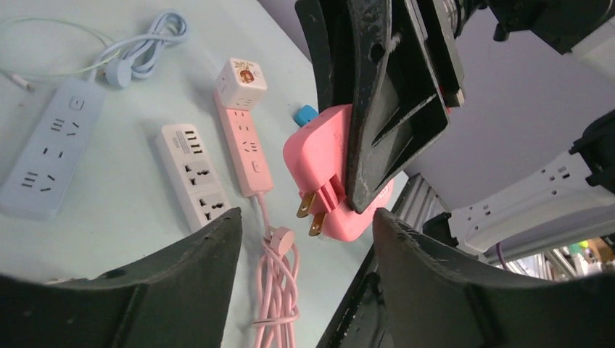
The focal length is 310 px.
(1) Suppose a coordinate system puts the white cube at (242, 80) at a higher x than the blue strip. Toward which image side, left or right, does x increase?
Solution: right
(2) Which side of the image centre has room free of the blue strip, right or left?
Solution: right
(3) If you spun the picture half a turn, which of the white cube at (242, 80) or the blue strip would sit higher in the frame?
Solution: the blue strip
